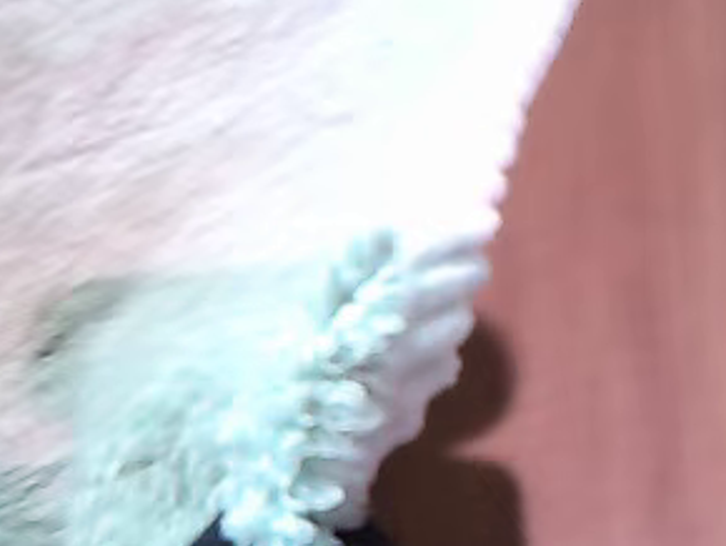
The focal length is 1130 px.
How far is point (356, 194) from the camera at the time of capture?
22.8 centimetres

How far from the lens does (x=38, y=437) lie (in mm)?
224

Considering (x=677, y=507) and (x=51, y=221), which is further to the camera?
(x=51, y=221)

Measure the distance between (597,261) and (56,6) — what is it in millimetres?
133

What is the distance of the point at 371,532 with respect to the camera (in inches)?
4.63

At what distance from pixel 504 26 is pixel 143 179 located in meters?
0.081

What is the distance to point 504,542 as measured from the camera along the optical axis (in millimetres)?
214

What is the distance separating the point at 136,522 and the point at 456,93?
0.105 m

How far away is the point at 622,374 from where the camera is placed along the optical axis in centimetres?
21.7

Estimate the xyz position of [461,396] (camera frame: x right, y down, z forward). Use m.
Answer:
(0.019, 0.024, 0.221)

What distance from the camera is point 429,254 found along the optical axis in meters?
0.126

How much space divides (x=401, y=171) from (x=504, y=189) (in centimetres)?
2.0

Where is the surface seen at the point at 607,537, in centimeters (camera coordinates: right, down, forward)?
(4.4, 4.8, 21.1)

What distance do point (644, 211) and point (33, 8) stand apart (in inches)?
5.59

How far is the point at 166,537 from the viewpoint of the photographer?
0.210 metres

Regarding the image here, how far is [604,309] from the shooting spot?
0.220 meters

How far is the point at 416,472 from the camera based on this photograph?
0.718 feet

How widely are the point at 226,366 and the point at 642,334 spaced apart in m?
0.079

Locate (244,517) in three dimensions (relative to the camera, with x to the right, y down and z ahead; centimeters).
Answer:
(-1.2, 2.5, 11.4)
